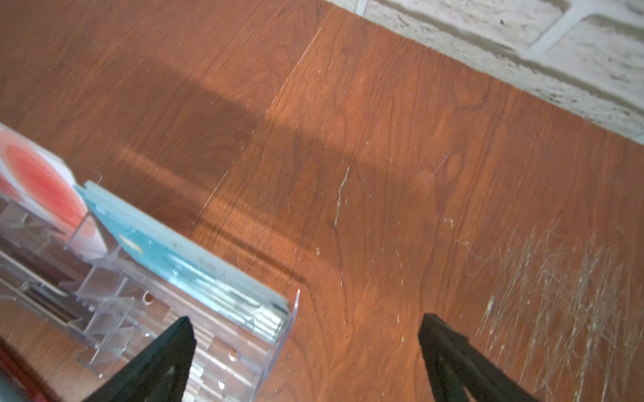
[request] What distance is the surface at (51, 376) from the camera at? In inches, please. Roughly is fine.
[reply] 6 inches or so.
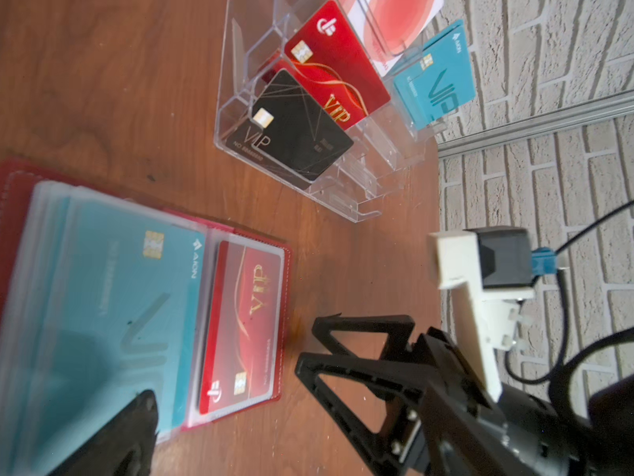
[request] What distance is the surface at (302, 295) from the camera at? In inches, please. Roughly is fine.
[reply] 9 inches or so.
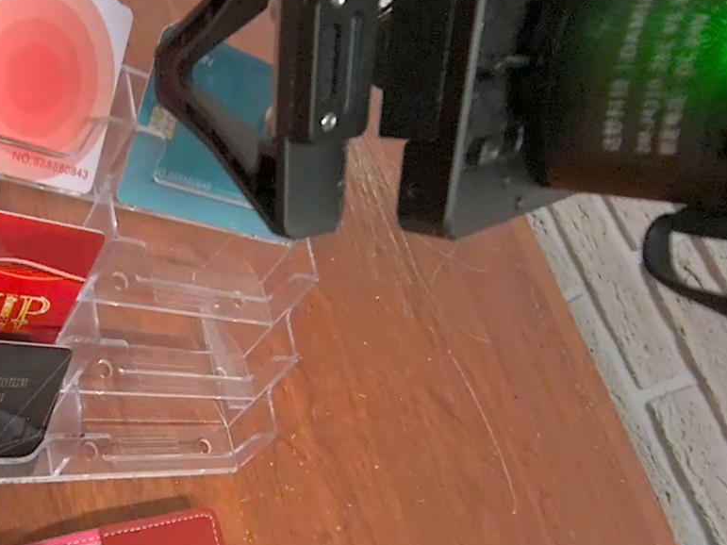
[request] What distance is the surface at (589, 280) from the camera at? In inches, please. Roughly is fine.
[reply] 31 inches or so.
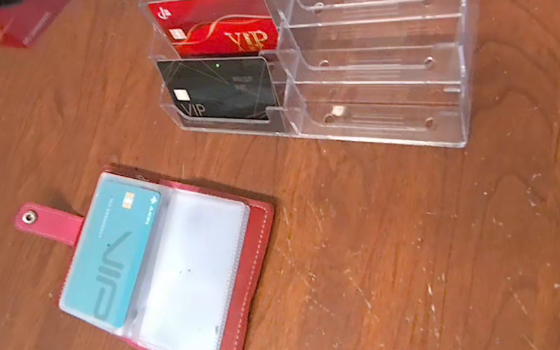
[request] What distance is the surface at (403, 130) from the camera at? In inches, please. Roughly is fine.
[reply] 11 inches or so.
